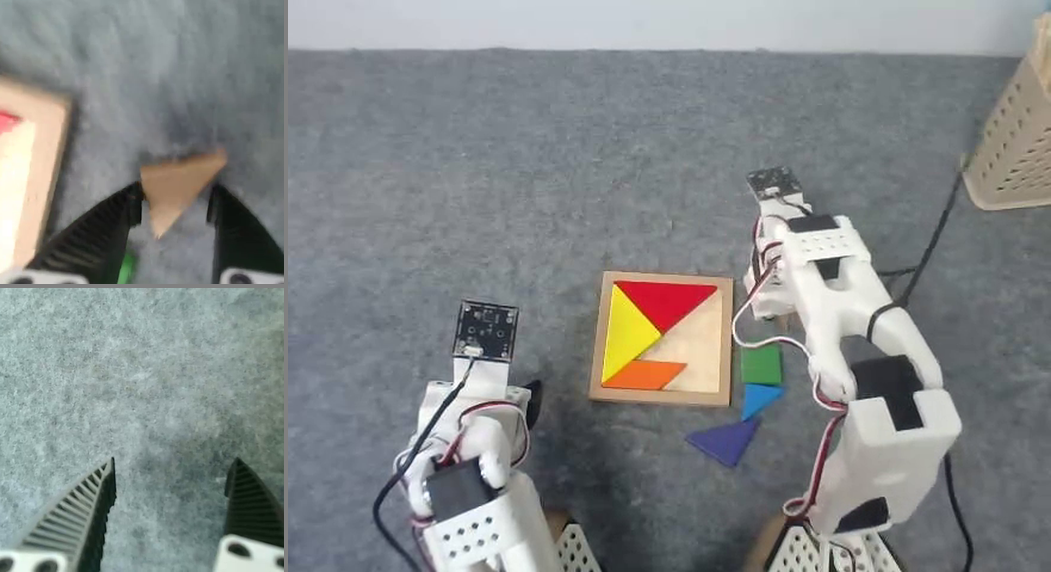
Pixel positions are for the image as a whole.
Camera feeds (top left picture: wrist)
For this image, determine the depth of the tan triangle @ 177,179. Reply in plain English.
Estimated at 10.8 cm.

Give the depth of the spot at 61,148 relative to the camera. Reply in plain English.
11.0 cm, roughly.

What's the distance from my viewpoint to the spot at 277,144? Reply in plain English.
That's 10.7 cm.

Along the viewing direction, how far away is the spot at 12,252? Reply in plain English.
About 13.9 cm.

Find the real distance, not the image one, between the spot at 12,252 and the tan triangle @ 177,179. Reply in plain English.
Roughly 9.2 cm in a straight line.

At what distance from the camera does the spot at 265,186 appear? Reply in plain English.
11.5 cm or so.

Compute the depth of the spot at 243,222 in camera coordinates. Reply in plain English.
About 9.5 cm.

The spot at 252,84 is less than 7 cm from camera, true? (yes/no)
No.

